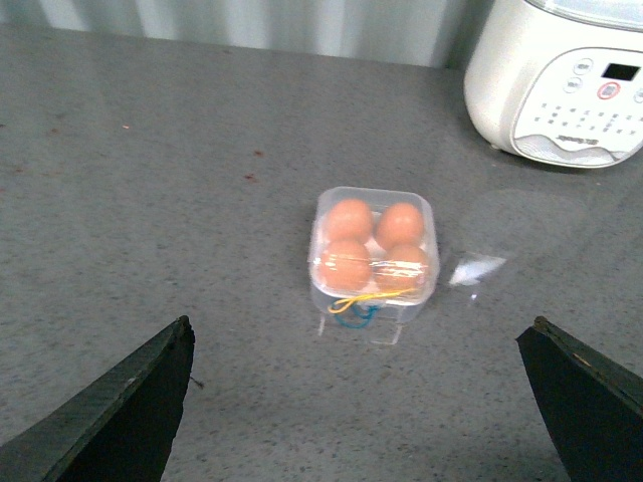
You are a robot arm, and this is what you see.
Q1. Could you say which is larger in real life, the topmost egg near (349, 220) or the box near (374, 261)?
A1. the box

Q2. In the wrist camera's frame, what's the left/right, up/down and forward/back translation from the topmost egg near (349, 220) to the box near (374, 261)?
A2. 0.018 meters right / 0.032 meters down / 0.018 meters back

